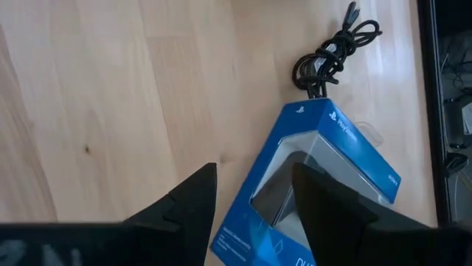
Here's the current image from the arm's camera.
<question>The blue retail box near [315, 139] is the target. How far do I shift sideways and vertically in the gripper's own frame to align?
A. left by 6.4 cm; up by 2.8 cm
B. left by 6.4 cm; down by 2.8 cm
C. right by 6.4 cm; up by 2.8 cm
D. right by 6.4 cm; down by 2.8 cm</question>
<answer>D</answer>
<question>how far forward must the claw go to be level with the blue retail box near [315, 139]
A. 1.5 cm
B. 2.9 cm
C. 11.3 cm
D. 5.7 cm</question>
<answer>C</answer>
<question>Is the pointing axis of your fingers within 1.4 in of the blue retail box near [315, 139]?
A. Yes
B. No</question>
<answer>B</answer>
